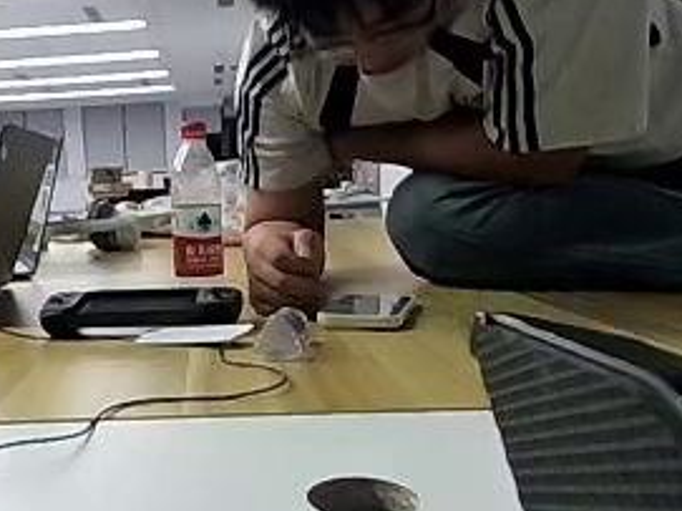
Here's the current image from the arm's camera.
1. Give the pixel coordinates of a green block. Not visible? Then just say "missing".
missing
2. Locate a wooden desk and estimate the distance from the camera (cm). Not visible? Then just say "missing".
(197, 368), 59.3 centimeters
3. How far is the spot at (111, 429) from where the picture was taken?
44.0 centimeters
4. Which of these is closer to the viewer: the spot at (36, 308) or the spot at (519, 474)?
the spot at (519, 474)
